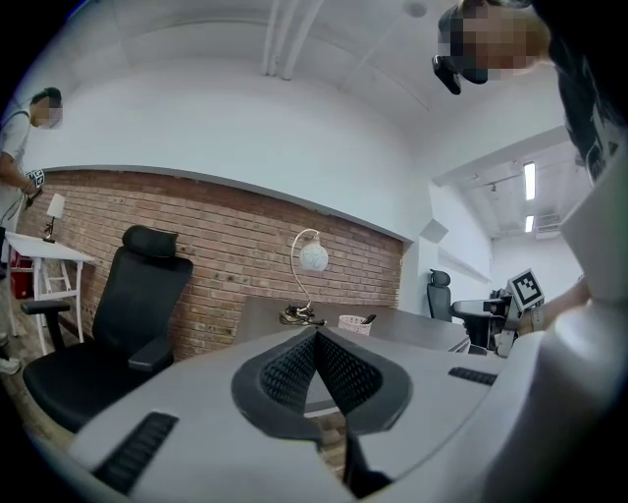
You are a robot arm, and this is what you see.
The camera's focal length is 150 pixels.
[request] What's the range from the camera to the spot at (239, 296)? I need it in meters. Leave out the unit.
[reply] 0.853
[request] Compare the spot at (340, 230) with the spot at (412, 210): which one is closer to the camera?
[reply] spot at (340, 230)
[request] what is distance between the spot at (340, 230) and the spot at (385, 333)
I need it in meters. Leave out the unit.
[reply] 0.820
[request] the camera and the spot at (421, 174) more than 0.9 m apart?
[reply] Yes.
